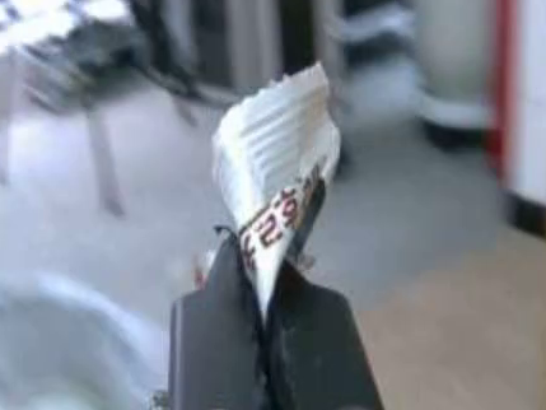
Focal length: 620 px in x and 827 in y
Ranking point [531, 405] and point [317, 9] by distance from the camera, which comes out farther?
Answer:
point [317, 9]
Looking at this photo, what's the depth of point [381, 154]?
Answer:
1.56 m
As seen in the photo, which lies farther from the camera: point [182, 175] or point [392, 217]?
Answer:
point [182, 175]
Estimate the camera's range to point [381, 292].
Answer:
1.04 m
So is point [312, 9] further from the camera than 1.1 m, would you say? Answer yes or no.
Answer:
yes
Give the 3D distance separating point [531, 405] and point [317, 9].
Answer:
0.83 m
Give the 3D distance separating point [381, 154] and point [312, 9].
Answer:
0.33 m
